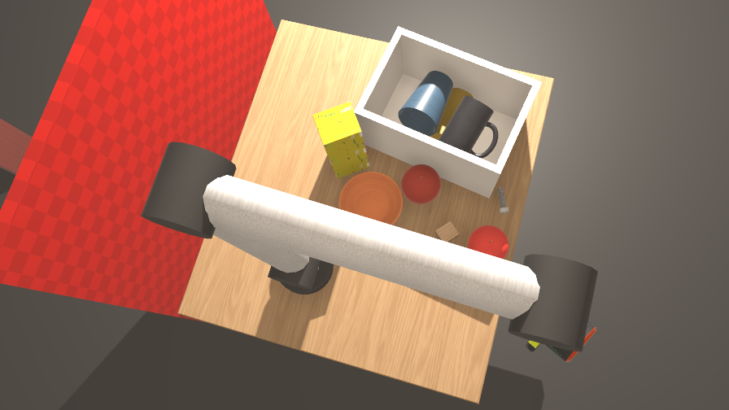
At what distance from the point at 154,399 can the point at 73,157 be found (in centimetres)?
130.9

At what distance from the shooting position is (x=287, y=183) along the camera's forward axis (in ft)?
4.29

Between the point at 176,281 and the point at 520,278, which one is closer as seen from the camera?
the point at 520,278

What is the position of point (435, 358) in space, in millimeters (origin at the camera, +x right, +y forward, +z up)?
(141, 1189, -303)

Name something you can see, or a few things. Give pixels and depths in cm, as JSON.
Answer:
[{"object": "bolt", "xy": [502, 202], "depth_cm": 124.3}, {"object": "bowl", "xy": [372, 197], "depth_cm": 127.9}, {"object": "box", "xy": [342, 139], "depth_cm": 110.5}, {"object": "mug", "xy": [469, 126], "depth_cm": 115.8}]

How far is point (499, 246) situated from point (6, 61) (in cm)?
208.4

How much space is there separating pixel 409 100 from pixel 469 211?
0.867 ft

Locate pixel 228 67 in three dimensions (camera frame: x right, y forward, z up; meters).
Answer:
(-0.290, 1.281, 0.292)

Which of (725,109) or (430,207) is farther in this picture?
(725,109)

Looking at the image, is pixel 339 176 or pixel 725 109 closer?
pixel 339 176

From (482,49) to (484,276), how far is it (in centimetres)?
159.9

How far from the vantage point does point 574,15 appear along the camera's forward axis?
7.069 ft

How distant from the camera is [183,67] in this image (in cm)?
109.4

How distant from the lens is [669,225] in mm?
1939

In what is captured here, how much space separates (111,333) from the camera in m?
2.00

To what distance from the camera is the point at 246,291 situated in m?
1.25

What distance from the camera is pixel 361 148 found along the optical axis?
3.872 ft

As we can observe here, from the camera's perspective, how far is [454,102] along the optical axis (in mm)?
1246
